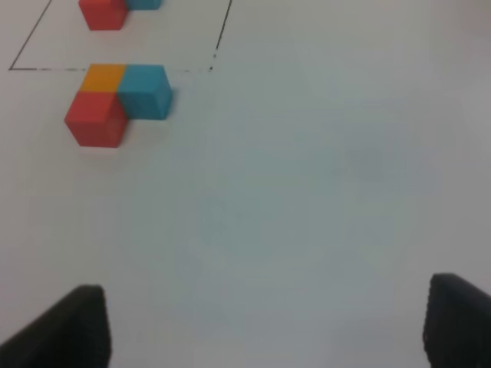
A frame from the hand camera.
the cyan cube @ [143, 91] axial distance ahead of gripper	360 millimetres
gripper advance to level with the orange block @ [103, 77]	387 millimetres
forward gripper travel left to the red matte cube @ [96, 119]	337 millimetres
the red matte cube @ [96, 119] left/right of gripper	left
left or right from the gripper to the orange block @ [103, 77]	left
